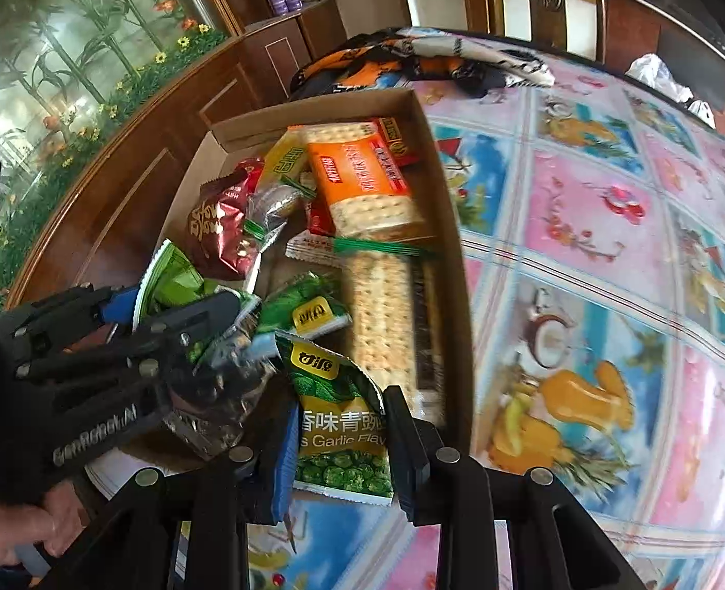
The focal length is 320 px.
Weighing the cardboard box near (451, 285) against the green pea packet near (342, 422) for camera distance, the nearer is the green pea packet.
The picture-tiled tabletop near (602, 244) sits 185 mm from the camera.
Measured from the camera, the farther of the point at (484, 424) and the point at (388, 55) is the point at (388, 55).
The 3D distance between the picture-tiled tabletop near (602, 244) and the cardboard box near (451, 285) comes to 139 mm.
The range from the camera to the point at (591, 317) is 164 mm.
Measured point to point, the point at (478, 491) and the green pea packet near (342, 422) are 51 mm apart.
